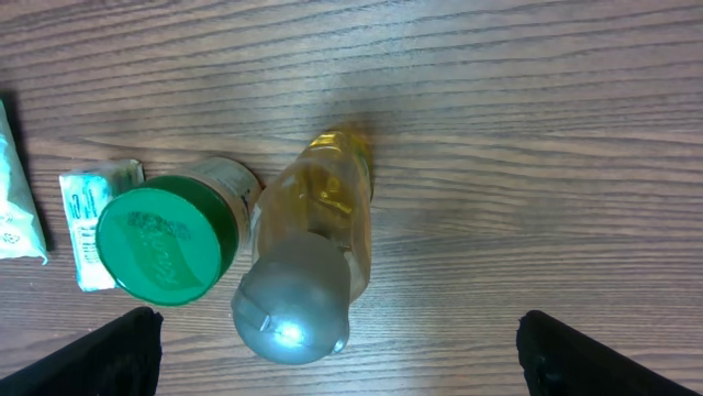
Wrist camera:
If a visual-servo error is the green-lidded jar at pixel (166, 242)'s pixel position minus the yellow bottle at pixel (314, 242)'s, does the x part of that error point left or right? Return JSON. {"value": "left"}
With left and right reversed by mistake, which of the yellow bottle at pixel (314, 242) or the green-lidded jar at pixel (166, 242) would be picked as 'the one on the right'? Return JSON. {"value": "the green-lidded jar"}
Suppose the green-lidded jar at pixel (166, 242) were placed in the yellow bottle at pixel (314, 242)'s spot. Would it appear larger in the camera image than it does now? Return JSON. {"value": "yes"}
